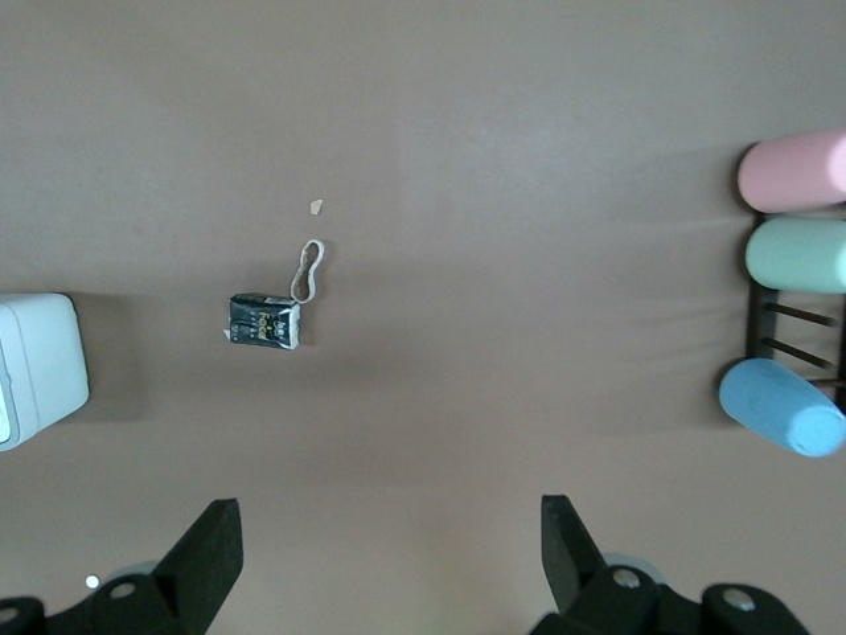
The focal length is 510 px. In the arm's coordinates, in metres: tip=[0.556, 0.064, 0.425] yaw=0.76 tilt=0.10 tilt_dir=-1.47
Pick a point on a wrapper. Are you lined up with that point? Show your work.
Wrapper: pixel (265, 322)
Spot straight below the gripper: (436, 298)
Error right in the image ≈ -0.187 m
Error up in the image ≈ -0.020 m
Image right, in the arm's axes = (cos(yaw), sin(yaw)) = (cos(0.76), sin(0.76)) = (0.725, 0.689)
Image up, in the arm's axes = (-sin(yaw), cos(yaw)) = (-0.689, 0.725)
Move = error right * image right + error up * image up = -0.187 * (0.725, 0.689) + (-0.020) * (-0.689, 0.725) = (-0.122, -0.143) m
Goal = tip + move = (0.556, 0.064) + (-0.122, -0.143) = (0.434, -0.079) m
Length of the move = sqrt((-0.122)^2 + (-0.143)^2) = 0.188 m
Lined up (within 0.02 m)? 0.188 >= 0.02, so no
